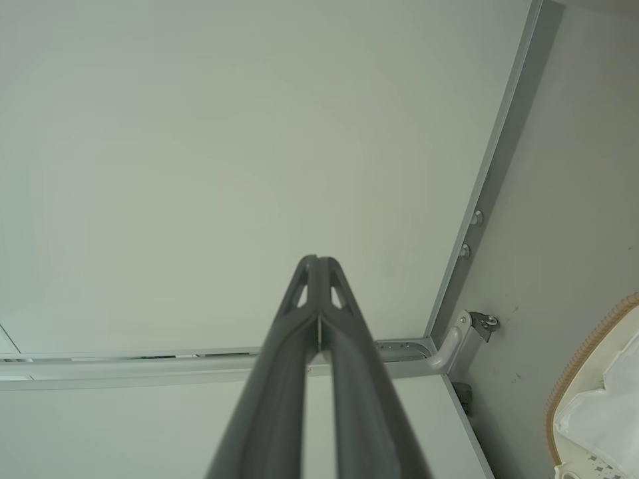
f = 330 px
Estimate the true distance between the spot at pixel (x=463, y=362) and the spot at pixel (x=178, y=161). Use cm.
About 87.5 centimeters.
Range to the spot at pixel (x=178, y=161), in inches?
About 24.3 inches.
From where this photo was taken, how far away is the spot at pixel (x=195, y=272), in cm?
About 75.9 centimeters.
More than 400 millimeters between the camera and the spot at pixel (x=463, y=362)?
Yes.
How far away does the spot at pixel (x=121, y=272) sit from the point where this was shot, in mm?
About 728 millimeters.
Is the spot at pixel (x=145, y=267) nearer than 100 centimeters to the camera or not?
Yes.
